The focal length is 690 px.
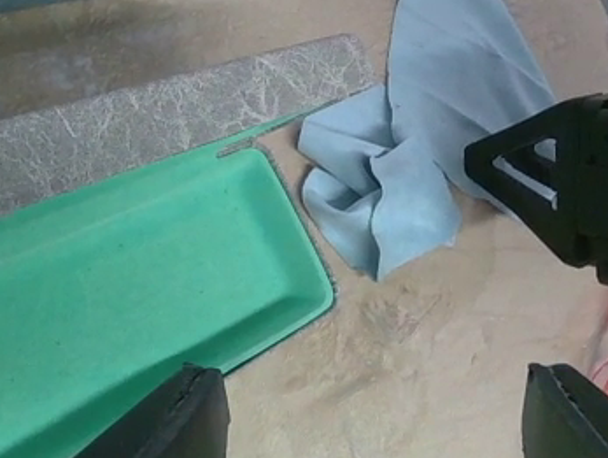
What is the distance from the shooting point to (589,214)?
0.244 metres

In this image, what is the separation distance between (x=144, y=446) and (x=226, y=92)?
0.327ft

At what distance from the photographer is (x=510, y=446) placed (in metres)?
0.289

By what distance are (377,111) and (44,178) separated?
19.2cm

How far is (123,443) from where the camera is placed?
0.245ft

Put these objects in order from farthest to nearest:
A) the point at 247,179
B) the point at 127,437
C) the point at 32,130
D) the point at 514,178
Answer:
1. the point at 514,178
2. the point at 247,179
3. the point at 32,130
4. the point at 127,437

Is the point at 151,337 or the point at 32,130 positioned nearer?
the point at 32,130

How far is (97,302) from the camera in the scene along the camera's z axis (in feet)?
0.703

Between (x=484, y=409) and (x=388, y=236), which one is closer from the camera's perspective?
(x=388, y=236)

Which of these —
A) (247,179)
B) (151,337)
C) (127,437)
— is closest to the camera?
(127,437)

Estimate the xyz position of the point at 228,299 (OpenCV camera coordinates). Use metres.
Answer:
(-0.025, 0.023, 0.237)

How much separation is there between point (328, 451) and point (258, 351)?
49 mm

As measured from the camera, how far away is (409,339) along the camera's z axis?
0.275 metres

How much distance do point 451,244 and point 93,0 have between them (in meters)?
0.175

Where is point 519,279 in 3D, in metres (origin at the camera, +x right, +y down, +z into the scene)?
(0.103, 0.024, 0.322)

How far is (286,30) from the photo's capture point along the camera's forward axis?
0.287 metres

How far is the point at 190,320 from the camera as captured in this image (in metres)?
0.228

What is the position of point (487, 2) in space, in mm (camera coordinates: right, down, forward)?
(104, -127, 369)

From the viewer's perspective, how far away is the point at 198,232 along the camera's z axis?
0.239 meters

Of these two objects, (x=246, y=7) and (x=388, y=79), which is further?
(x=388, y=79)

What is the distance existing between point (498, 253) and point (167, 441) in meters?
0.263

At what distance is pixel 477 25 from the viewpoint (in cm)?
35.9

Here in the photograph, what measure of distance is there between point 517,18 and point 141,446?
14.76 inches
